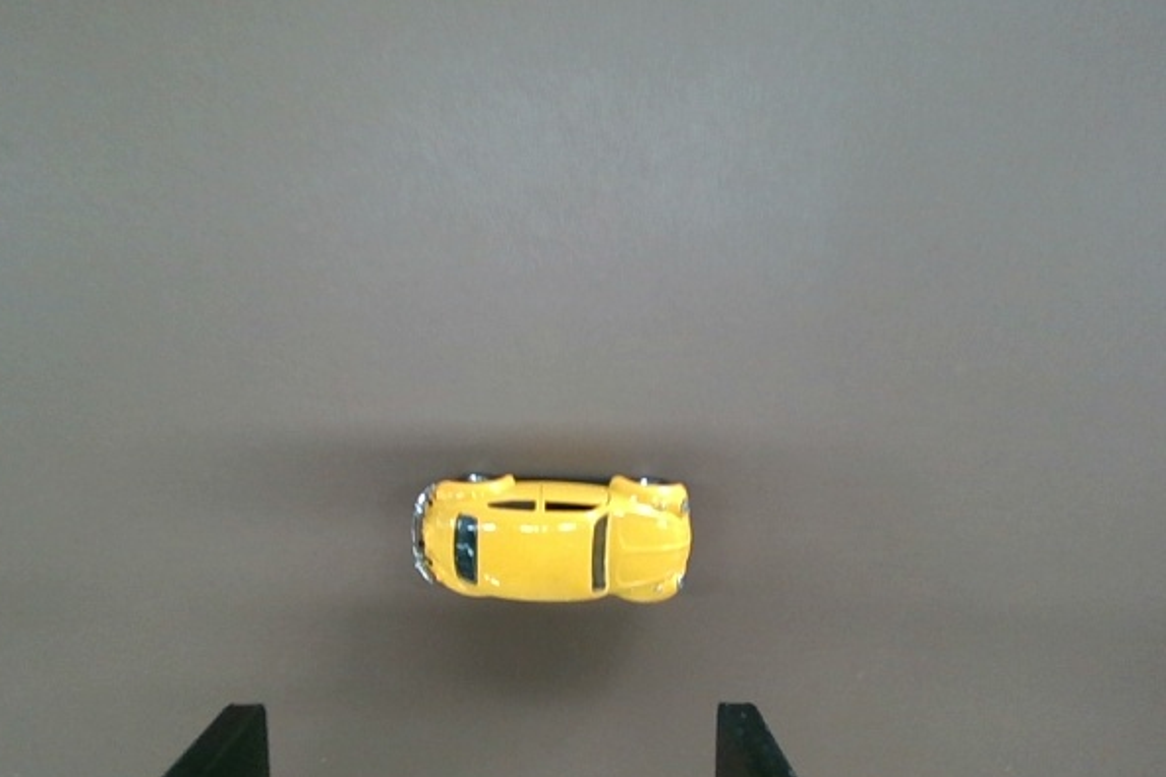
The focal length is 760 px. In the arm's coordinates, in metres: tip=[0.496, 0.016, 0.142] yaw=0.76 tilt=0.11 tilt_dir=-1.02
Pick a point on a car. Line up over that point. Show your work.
Car: pixel (551, 537)
Going straight down, the gripper lands at: (521, 540)
Gap right in the image ≈ 0.011 m
Gap up in the image ≈ 0.000 m
Image right, in the arm's axes = (cos(yaw), sin(yaw)) = (cos(0.76), sin(0.76)) = (0.725, 0.689)
Image up, in the arm's axes = (-sin(yaw), cos(yaw)) = (-0.689, 0.725)
Move = gap right × image right + gap up × image up = 0.011 × (0.725, 0.689) + 0.000 × (-0.689, 0.725) = (0.008, 0.008) m
New position = tip + move = (0.496, 0.016) + (0.008, 0.008) = (0.504, 0.024) m
Length of the move = √(0.008² + 0.008²) = 0.011 m
Lined up already (within 0.02 m)? 0.011 < 0.02, so yes
